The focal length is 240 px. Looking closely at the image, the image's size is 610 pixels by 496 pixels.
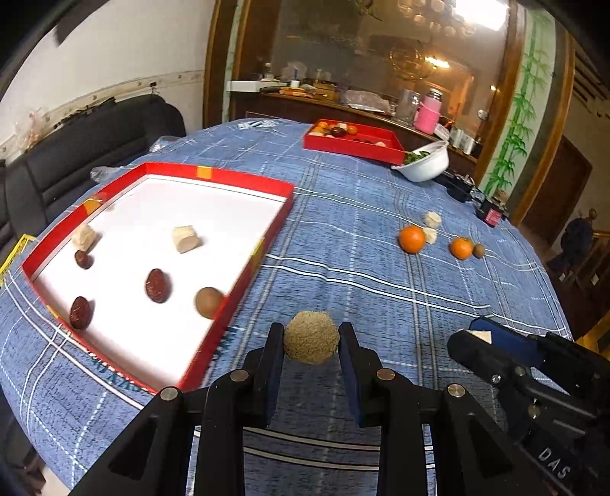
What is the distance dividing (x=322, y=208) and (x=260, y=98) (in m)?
0.947

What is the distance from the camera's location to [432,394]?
68 mm

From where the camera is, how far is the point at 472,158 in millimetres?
624

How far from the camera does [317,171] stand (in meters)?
0.378

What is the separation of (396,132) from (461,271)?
68.5 cm

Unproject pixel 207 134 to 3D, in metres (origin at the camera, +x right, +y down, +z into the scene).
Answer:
(-0.244, -0.339, 0.473)

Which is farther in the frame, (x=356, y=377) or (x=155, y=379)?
(x=155, y=379)

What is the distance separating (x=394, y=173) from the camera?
47.0 centimetres

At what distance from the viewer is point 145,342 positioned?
0.440ft

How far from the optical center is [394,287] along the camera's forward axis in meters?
0.221

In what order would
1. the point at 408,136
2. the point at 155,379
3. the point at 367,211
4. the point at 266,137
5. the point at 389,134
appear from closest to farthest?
the point at 155,379 → the point at 367,211 → the point at 266,137 → the point at 389,134 → the point at 408,136

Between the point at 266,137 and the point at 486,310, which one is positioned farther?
the point at 266,137

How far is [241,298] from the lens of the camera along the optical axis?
0.181 m

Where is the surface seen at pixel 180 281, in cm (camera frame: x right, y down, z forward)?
(-10.5, 0.9, 17.6)

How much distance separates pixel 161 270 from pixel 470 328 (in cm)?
23.8

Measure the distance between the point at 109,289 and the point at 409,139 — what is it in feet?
3.023

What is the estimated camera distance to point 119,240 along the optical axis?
193 mm

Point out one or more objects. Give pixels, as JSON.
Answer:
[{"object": "red tray", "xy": [244, 267]}]
